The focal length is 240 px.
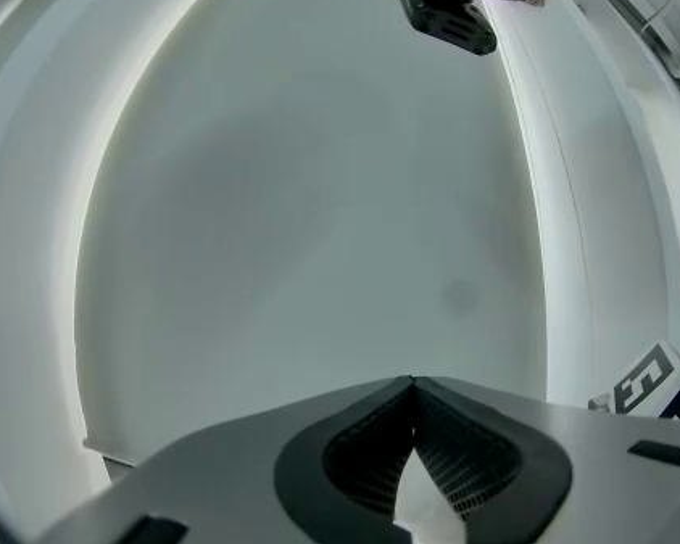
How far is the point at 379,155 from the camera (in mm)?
322

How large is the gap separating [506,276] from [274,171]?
1.183 feet

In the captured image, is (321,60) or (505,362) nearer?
(505,362)

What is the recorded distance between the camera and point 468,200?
31.4 cm

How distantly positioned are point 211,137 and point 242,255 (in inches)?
7.16

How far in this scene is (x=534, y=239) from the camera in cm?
30.6

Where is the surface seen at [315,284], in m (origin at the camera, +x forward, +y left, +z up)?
(0.304, 0.031, -0.015)

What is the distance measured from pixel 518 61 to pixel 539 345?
57.6 cm

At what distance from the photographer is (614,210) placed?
18.0 centimetres

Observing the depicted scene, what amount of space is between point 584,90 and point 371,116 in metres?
0.348

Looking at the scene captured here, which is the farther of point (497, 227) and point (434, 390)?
point (497, 227)

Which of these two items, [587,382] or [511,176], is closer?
[587,382]

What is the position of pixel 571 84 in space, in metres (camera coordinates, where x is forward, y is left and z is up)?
(0.214, -0.351, 0.316)

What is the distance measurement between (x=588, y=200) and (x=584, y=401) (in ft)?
0.985

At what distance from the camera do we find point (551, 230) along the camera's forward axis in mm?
285

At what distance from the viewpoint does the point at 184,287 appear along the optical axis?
30.4 centimetres

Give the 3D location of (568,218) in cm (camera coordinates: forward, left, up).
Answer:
(25.5, -33.4, 8.2)

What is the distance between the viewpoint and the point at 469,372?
0.941 feet

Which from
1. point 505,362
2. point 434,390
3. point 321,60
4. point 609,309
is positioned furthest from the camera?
point 321,60

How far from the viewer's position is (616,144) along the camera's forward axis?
16.4 centimetres

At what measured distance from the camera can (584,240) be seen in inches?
9.02

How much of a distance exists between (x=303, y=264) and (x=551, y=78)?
525 millimetres

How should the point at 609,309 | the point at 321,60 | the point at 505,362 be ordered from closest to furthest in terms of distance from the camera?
the point at 609,309
the point at 505,362
the point at 321,60
